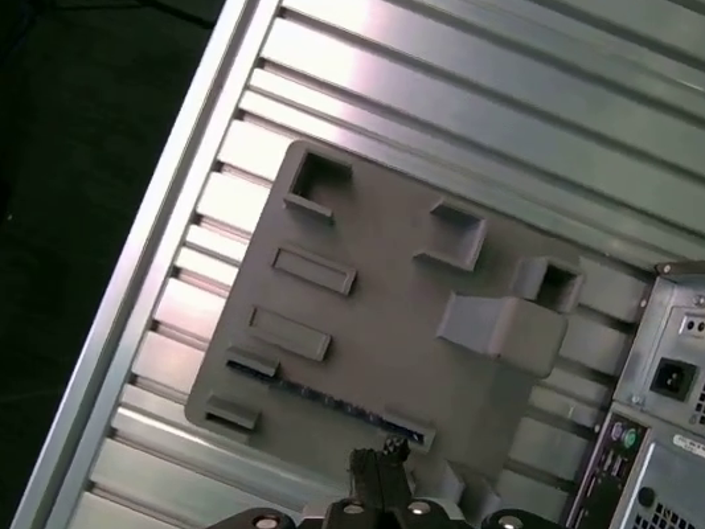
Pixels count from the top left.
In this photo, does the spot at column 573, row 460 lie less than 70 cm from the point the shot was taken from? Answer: Yes.
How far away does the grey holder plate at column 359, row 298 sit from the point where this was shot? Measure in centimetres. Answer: 35.7 cm.
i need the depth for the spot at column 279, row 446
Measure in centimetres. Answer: 35.2 cm.
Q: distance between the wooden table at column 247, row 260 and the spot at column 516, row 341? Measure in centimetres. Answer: Not in view.
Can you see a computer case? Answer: Yes.
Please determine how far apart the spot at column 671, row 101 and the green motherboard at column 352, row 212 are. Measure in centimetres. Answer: No green motherboard in this image.
